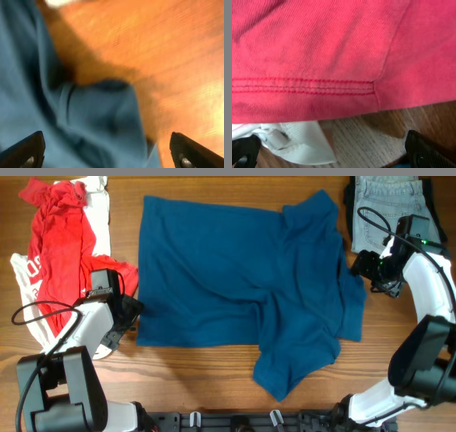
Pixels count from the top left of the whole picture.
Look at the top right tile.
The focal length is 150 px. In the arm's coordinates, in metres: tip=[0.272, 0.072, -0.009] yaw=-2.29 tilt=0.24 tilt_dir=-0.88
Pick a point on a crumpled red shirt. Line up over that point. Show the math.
Crumpled red shirt: at (324, 51)
Spot straight below the gripper: (331, 137)
Offset right in the picture ≈ -0.004 m
Offset up in the picture ≈ 0.053 m
Picture right, in the arm's axes = (cos(yaw), sin(yaw)) = (cos(-2.29), sin(-2.29)) = (-0.659, -0.752)
Picture up, in the arm's axes = (-sin(yaw), cos(yaw)) = (0.752, -0.659)
Move = offset right × picture right + offset up × picture up = -0.004 × (-0.659, -0.752) + 0.053 × (0.752, -0.659) = (0.042, -0.032) m
New position = tip + move = (0.272, 0.072) + (0.042, -0.032) = (0.314, 0.040) m
Distance to move = √(0.042² + (-0.032)²) = 0.053 m
Lined up before the move (within 0.02 m)? 0.053 ≥ 0.02, so no
